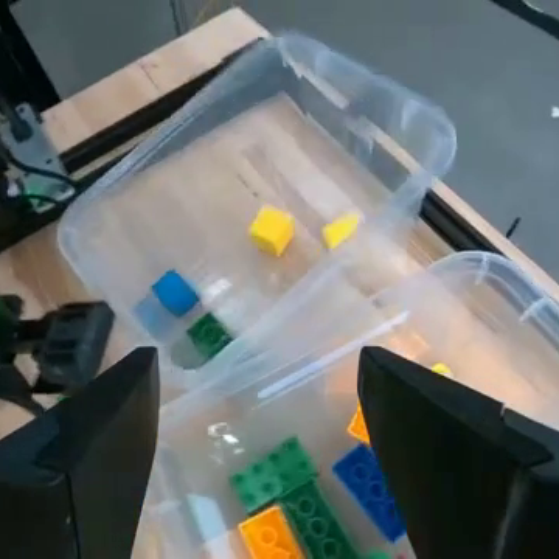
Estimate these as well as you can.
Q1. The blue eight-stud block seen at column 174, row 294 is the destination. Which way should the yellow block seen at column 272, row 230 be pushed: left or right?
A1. Left.

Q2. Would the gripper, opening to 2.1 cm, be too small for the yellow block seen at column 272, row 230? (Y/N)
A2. Y.

